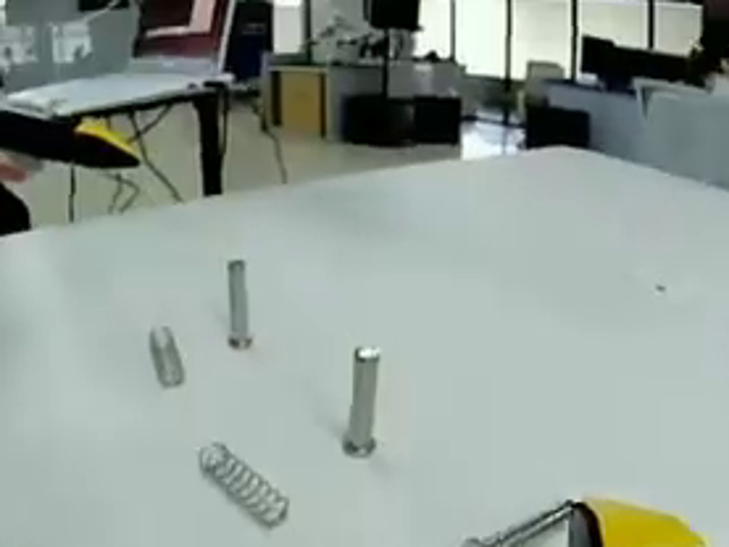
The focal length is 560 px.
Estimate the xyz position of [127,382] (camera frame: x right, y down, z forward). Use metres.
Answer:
(-0.140, 0.067, 0.308)

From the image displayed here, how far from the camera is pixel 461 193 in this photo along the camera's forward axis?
0.764 meters

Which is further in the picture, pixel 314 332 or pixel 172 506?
pixel 314 332

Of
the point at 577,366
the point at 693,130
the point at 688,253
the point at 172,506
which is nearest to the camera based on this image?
the point at 172,506

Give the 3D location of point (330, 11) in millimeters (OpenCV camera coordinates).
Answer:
(-260, -2675, 5269)

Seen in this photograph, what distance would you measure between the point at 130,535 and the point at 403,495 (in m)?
0.122

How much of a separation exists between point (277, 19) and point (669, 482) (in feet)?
18.592

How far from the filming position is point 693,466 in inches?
9.92

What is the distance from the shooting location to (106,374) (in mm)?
315

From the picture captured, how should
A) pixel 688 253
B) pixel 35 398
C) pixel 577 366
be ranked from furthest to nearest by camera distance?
pixel 688 253 > pixel 577 366 > pixel 35 398

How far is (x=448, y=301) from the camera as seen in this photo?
17.26 inches

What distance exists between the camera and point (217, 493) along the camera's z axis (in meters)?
0.233

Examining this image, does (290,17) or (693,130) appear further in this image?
(290,17)

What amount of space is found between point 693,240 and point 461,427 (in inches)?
19.81

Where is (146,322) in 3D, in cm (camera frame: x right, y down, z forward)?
(-15.7, 3.6, 38.1)

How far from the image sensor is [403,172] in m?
0.870

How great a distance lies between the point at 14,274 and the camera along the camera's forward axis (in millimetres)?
446

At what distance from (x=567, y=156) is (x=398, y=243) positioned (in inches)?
27.22

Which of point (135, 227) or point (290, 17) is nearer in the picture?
point (135, 227)

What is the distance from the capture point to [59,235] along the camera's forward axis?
1.826 ft

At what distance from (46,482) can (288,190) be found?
0.565 metres

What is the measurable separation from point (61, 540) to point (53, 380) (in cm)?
13.8

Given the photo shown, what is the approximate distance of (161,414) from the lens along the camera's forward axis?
28.3 centimetres
